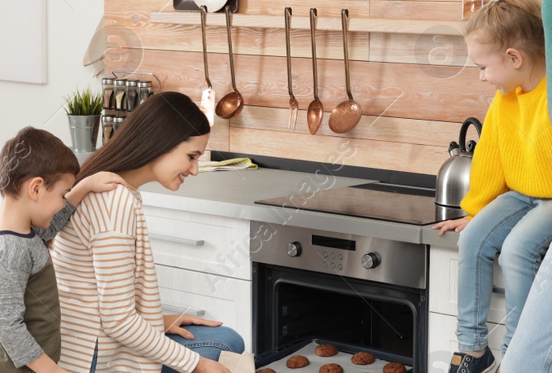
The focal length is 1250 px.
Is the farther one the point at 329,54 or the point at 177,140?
the point at 329,54

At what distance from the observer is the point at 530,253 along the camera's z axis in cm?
245

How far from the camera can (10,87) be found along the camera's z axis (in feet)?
14.8

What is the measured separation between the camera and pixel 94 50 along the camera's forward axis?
406 cm

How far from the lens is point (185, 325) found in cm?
296

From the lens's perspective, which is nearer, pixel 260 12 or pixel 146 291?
pixel 146 291

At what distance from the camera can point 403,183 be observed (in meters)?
3.33

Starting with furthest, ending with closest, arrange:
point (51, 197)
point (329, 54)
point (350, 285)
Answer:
point (329, 54)
point (350, 285)
point (51, 197)

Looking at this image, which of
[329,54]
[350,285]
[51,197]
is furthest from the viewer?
[329,54]

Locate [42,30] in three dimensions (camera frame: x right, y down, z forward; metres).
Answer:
(-0.81, -0.54, 4.32)

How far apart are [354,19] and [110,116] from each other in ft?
3.05

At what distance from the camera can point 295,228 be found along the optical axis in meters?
2.90

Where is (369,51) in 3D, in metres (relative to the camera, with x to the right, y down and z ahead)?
(0.25, -0.36, 3.35)

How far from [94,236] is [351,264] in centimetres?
58

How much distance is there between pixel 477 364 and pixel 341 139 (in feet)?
3.35

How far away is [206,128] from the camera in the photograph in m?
2.68

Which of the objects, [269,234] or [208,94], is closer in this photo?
[269,234]

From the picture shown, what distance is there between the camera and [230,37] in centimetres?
358

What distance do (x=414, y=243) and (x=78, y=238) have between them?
0.72 meters

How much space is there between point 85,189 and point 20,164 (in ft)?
0.90

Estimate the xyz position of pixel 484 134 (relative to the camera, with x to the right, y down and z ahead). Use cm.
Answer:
(43, -11, 261)

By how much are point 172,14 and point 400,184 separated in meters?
0.89

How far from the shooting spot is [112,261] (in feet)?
8.61
